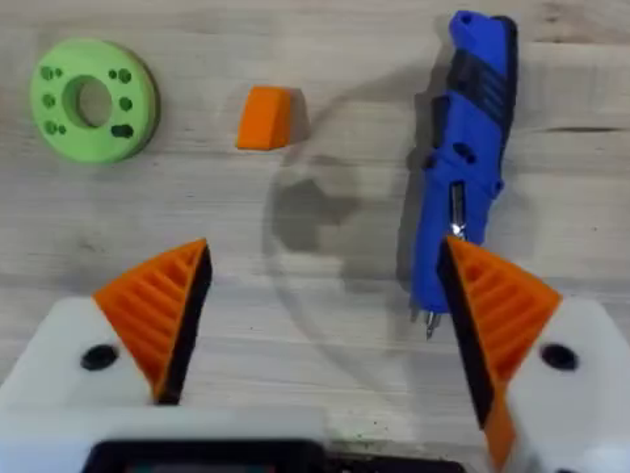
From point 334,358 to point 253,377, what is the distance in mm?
70

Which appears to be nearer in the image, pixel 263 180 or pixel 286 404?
pixel 263 180

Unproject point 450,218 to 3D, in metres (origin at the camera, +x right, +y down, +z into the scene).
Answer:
(0.091, -0.012, 0.321)

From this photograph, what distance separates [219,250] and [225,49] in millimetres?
152

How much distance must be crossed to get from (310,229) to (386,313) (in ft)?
0.30

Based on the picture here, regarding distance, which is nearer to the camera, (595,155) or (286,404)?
(595,155)

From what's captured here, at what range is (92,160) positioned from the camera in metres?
0.35

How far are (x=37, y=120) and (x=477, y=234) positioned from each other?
1.068ft

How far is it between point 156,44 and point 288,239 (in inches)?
6.89

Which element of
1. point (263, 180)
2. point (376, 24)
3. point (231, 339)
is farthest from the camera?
point (231, 339)

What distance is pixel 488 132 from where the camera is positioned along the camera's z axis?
0.31 m

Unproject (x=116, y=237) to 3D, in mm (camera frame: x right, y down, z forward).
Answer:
(-160, 0, 388)

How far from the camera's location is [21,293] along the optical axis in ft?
1.33

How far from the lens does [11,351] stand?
1.373 feet

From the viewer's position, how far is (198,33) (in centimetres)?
34.8

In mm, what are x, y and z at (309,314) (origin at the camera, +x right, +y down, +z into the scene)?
(-5, 63, 389)

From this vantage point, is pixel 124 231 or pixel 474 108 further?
pixel 124 231

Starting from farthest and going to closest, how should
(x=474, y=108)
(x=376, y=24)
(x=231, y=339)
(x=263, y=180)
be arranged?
1. (x=231, y=339)
2. (x=263, y=180)
3. (x=376, y=24)
4. (x=474, y=108)

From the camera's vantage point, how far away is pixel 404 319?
0.38 metres

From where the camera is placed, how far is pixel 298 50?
0.35 metres

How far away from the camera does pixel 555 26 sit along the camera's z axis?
0.33 m

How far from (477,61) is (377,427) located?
296mm

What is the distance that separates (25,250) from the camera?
39.6 centimetres
